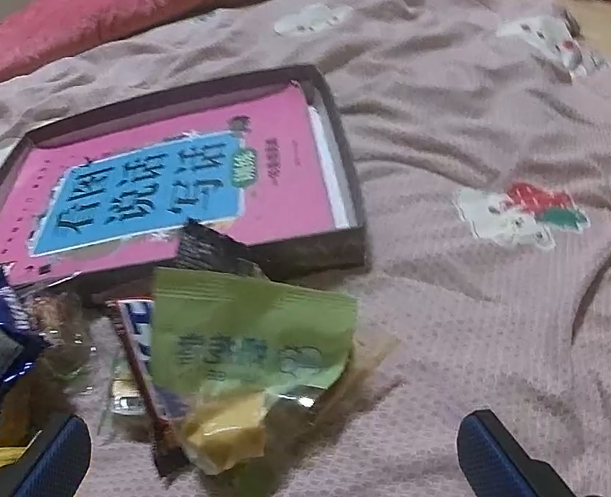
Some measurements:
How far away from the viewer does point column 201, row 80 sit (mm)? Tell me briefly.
Depth: 420 mm.
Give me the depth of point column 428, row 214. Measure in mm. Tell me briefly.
The depth is 269 mm.
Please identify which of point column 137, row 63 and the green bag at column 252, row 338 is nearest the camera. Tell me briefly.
The green bag at column 252, row 338, it seems.
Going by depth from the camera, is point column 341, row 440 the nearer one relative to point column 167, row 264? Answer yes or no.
Yes.
